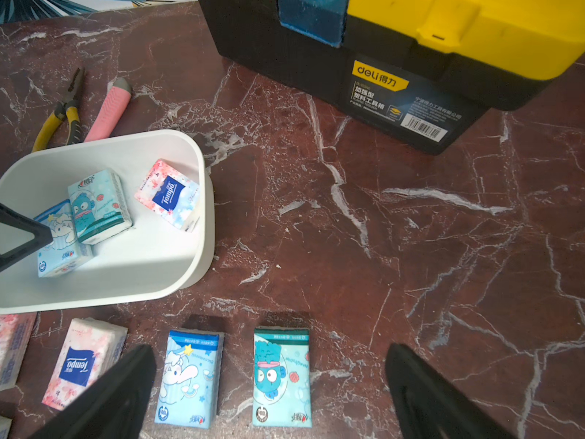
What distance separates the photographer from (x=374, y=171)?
30.4 cm

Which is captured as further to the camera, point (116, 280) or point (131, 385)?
point (116, 280)

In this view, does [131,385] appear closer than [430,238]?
Yes

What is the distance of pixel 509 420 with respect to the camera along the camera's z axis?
0.239 m

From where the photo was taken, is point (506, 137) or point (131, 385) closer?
point (131, 385)

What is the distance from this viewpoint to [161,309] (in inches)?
10.58

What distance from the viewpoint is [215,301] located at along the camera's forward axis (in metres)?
0.270

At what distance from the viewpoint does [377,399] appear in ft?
0.800

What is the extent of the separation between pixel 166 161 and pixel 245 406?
0.870ft

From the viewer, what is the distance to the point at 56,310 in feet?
0.890

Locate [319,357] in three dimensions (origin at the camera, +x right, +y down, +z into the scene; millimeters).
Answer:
(26, 129, 254)

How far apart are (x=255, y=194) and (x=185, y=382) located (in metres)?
0.196

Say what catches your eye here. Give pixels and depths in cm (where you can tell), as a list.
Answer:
- light blue packet [57,246]
- white storage box [204,229]: 22.4 cm
- yellow-lidded black toolbox [417,56]: 20.0 cm
- long pink bar [110,110]: 32.6 cm

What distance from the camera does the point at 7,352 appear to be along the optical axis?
0.239 m

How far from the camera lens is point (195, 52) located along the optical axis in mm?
364

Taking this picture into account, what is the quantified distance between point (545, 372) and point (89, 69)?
67.2cm

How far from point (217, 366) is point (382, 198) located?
0.797 feet

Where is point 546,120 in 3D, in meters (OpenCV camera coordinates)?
(0.290, -0.107, 0.313)
